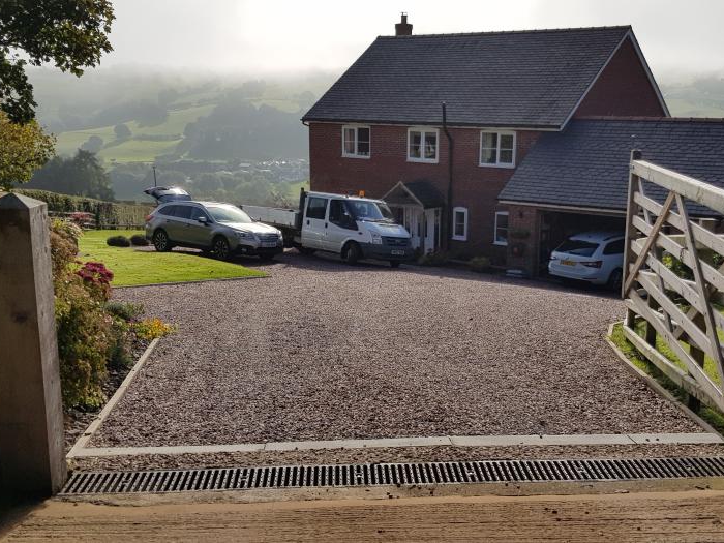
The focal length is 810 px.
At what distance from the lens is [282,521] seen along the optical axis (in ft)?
15.8

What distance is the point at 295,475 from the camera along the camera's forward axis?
5703mm

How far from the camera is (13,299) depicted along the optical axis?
4995mm

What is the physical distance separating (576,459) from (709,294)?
193 centimetres

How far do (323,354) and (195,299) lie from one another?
517 centimetres

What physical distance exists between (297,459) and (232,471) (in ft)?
1.67

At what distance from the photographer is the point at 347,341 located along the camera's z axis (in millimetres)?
10649

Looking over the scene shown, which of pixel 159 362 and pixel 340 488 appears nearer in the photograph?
pixel 340 488

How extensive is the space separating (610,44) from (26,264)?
1256 inches

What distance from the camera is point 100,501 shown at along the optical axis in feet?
17.2

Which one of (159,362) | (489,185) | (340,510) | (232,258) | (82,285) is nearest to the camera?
(340,510)

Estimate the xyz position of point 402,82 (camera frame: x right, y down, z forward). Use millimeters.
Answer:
(1911, -8795, 37390)

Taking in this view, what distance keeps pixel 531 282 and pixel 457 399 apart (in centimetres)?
1900

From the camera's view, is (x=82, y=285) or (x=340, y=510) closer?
(x=340, y=510)

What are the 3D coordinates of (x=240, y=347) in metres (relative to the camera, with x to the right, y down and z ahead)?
(-1.54, 0.96, 10.37)

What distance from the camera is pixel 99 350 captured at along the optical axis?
729 cm

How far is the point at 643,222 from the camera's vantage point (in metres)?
9.17

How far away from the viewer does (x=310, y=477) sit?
5657 millimetres

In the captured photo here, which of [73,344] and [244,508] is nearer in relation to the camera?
[244,508]

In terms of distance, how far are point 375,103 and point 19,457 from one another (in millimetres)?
32919

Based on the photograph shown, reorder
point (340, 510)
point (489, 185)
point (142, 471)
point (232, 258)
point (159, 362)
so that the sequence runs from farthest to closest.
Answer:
point (489, 185), point (232, 258), point (159, 362), point (142, 471), point (340, 510)

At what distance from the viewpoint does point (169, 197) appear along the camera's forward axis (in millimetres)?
38748

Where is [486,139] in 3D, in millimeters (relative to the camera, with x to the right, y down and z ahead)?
(5210, -5531, 33402)
